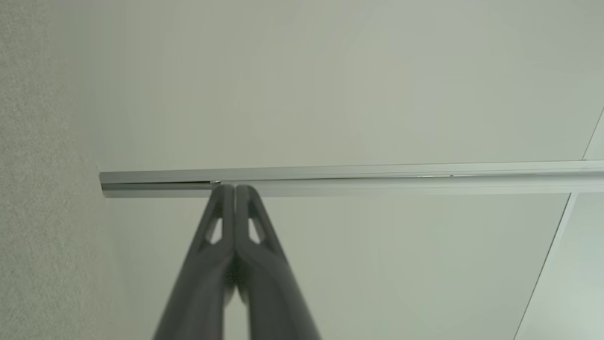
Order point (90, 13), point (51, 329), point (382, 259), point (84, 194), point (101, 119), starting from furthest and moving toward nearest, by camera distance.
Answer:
1. point (382, 259)
2. point (101, 119)
3. point (90, 13)
4. point (84, 194)
5. point (51, 329)

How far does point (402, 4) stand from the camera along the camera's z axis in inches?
25.73

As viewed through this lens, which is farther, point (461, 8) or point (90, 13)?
point (461, 8)

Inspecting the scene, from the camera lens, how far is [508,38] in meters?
0.703

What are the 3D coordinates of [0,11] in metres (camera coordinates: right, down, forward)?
(-0.204, -0.109, 0.216)

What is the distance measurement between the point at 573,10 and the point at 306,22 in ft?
1.526

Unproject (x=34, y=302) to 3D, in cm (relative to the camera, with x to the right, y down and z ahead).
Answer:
(-19.4, 9.7, 23.8)

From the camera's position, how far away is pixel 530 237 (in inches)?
33.06

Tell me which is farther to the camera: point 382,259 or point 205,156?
point 382,259

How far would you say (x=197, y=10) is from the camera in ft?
1.986

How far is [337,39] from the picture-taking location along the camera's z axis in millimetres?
663

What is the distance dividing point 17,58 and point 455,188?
72.9 cm

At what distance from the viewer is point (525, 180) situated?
0.774 m

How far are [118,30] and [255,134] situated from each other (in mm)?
310

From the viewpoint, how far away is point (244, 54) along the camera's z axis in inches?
25.53

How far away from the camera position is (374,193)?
0.771 metres

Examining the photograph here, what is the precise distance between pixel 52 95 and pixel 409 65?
1.953ft

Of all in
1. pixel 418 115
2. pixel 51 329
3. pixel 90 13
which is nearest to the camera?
pixel 51 329

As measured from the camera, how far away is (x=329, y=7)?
2.093ft

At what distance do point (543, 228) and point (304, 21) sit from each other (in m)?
0.651

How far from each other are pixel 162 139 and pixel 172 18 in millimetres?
226

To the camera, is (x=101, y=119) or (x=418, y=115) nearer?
(x=101, y=119)

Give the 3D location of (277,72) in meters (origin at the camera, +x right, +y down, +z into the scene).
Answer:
(-0.045, -0.179, 0.672)
